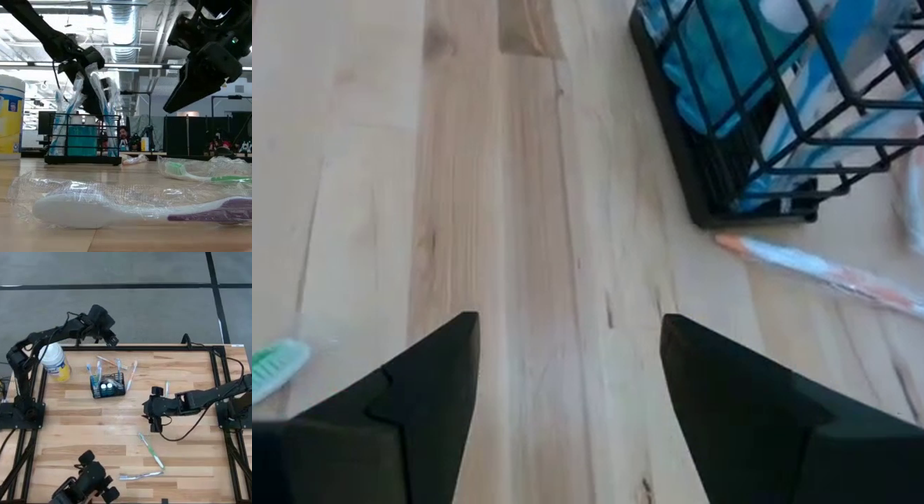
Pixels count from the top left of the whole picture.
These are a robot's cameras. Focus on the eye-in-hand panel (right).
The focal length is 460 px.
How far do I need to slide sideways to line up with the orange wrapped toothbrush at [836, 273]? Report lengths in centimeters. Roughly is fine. right by 16 centimeters
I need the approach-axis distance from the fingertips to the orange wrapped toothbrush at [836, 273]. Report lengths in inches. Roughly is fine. 5 inches
